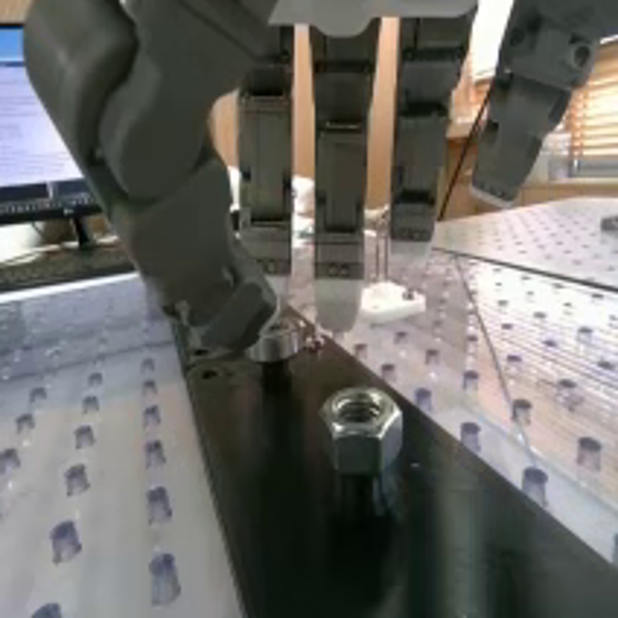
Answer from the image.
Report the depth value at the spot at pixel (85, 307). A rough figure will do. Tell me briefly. Close to 319 millimeters.
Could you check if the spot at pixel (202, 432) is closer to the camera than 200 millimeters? Yes.
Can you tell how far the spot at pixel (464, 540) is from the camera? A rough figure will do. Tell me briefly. It's roughly 87 millimeters from the lens.
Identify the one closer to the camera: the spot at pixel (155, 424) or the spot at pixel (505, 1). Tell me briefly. The spot at pixel (155, 424), it seems.
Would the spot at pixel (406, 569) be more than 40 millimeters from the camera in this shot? Yes.
